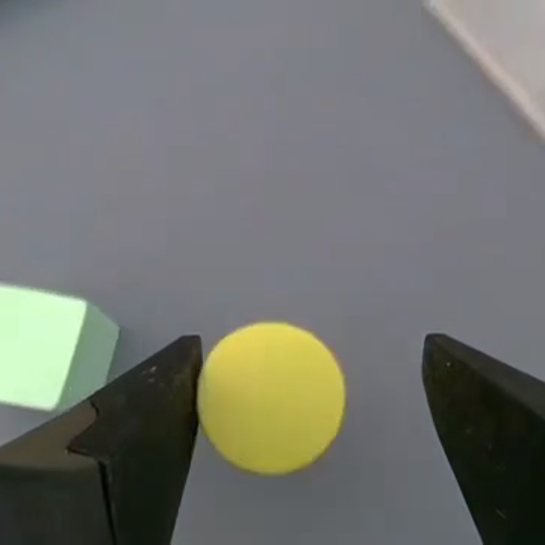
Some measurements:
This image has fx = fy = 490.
### If the image were spun a whole turn in its own plane, would the pale green cube at x=28, y=347 lie to the left or right of the round yellow-green block at x=271, y=397?
left

### Counting objects from the left edge of the photo, would the round yellow-green block at x=271, y=397 be counted before the pale green cube at x=28, y=347?
no

